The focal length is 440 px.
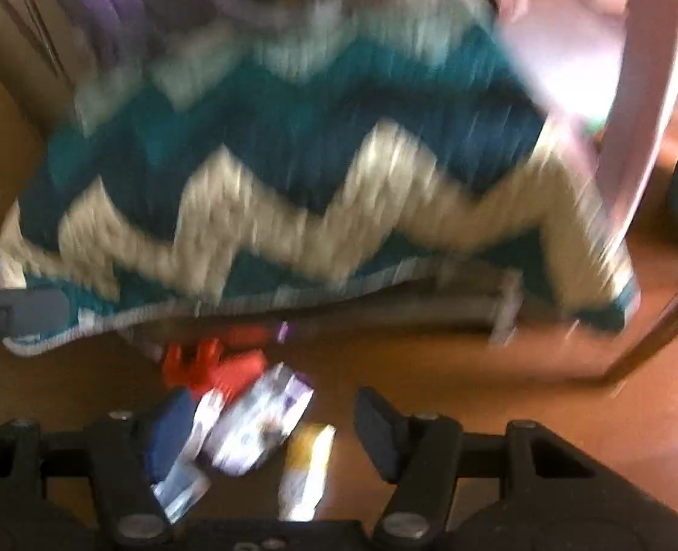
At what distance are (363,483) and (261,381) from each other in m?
0.213

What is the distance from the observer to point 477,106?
0.369 m

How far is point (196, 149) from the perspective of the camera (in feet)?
1.356

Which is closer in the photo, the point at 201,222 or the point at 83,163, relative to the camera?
the point at 201,222

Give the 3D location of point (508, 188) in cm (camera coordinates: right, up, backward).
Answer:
(14.7, 7.4, -36.2)

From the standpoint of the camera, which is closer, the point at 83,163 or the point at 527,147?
the point at 527,147

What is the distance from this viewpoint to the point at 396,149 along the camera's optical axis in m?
0.358

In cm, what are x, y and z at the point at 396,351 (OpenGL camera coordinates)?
(9.0, -11.5, -67.7)

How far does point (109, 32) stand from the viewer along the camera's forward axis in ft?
1.461

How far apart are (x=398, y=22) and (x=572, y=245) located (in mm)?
319

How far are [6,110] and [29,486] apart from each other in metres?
0.963

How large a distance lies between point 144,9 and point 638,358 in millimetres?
746

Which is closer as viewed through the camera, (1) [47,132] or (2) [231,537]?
(2) [231,537]

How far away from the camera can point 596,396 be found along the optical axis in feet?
1.871

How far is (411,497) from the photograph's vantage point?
0.210 ft

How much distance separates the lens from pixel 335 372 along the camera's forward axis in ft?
2.224

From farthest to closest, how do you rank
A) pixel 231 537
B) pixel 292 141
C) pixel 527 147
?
pixel 292 141
pixel 527 147
pixel 231 537

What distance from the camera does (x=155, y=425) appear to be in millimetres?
90

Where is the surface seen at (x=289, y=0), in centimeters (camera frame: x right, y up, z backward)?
(-5.4, 36.8, -51.7)

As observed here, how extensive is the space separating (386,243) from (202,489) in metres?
0.470

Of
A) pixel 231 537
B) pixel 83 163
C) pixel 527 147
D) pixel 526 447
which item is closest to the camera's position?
pixel 231 537

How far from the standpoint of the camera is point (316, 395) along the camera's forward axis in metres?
0.664

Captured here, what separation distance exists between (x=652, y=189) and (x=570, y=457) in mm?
925
